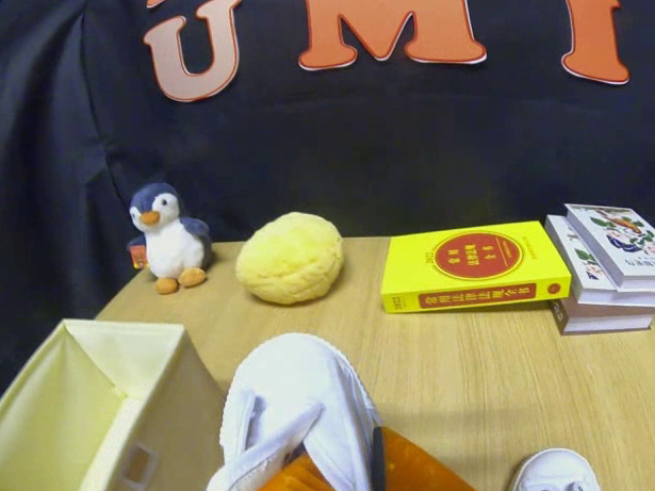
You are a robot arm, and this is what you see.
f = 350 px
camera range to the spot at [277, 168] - 80 cm
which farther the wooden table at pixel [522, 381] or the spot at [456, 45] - the spot at [456, 45]
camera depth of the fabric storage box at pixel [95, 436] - 29 cm
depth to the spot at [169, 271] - 63 cm
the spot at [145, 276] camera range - 73 cm
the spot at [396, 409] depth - 33 cm
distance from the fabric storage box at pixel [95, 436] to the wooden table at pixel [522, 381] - 52 cm
